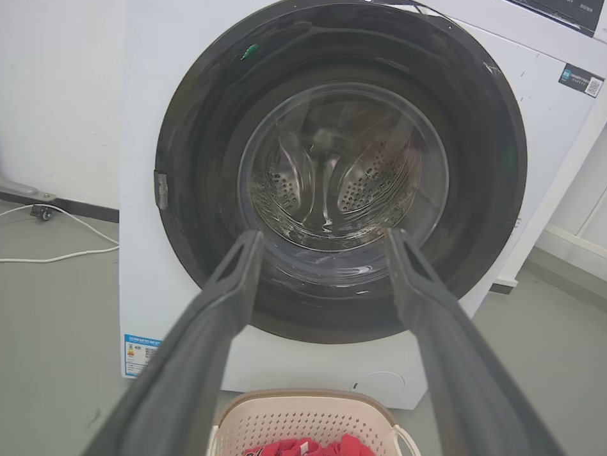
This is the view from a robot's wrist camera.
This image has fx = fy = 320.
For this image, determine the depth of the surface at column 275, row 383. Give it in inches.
24.7
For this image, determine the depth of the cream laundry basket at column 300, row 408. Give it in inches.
21.7
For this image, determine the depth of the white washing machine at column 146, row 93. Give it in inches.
15.4
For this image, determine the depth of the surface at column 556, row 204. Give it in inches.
44.9
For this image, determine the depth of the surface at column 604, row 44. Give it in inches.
14.0
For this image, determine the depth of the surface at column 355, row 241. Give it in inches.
21.4
